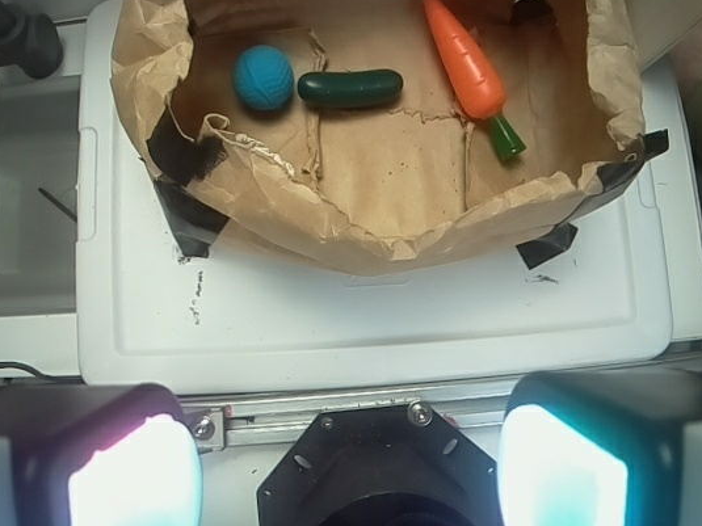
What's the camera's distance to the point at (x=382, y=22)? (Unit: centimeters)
30.8 centimeters

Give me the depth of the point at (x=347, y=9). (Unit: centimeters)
30.3 centimeters

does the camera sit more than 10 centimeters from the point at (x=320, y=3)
yes

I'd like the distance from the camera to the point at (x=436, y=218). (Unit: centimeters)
29.7 centimeters

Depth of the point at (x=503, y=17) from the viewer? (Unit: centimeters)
30.8 centimeters

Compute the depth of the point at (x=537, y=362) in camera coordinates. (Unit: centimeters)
32.1 centimeters

